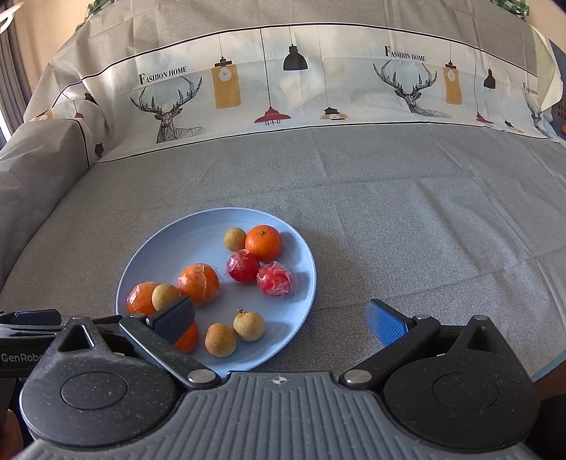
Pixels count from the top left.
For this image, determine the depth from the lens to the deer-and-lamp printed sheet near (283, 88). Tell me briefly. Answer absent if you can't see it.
Estimated at 55.5 cm.

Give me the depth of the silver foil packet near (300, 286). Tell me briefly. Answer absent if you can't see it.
absent

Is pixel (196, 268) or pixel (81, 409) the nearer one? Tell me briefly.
Pixel (81, 409) sits closer.

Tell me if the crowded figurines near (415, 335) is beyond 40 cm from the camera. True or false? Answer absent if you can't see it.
absent

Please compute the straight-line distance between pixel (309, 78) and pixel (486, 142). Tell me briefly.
I'd say 45.1 cm.

